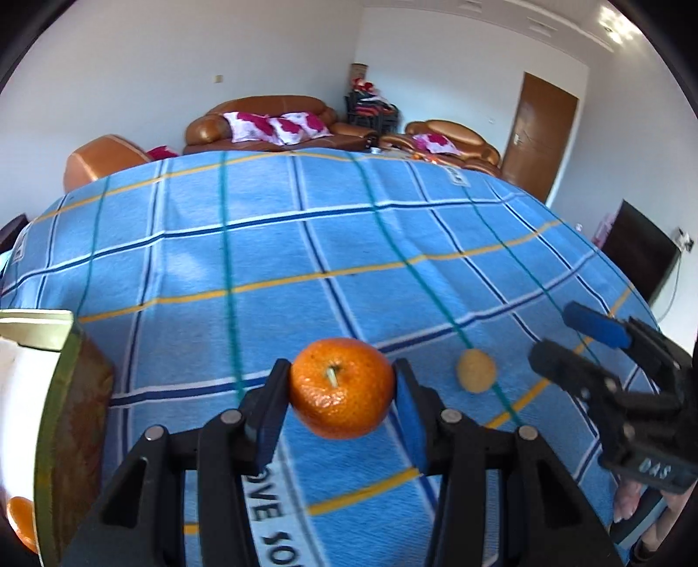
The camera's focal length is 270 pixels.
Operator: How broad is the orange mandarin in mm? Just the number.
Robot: 41
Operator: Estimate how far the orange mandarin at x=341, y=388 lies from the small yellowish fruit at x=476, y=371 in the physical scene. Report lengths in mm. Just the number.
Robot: 101
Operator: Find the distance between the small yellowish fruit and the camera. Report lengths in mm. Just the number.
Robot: 147
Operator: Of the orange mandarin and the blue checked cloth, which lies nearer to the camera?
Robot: orange mandarin
